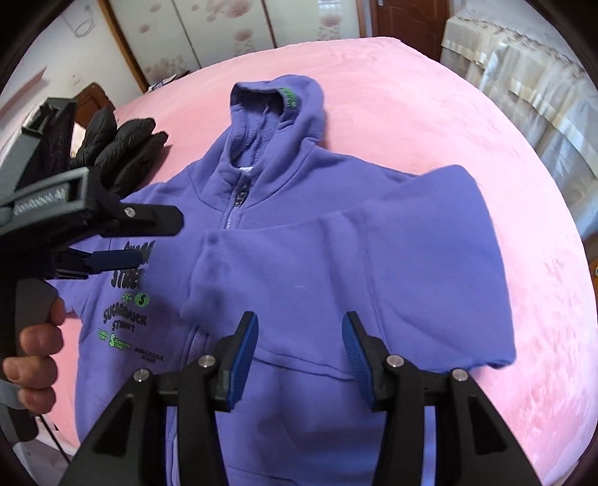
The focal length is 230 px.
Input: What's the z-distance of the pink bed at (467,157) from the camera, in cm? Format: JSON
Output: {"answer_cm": 24.4}
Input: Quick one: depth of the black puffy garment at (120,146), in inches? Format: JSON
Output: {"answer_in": 11.0}
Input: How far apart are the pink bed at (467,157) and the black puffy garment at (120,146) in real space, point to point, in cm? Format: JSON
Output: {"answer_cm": 57.4}
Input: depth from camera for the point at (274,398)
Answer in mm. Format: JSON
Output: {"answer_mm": 162}
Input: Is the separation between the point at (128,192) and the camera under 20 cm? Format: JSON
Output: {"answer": false}
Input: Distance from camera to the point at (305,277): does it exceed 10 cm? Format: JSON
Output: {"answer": true}
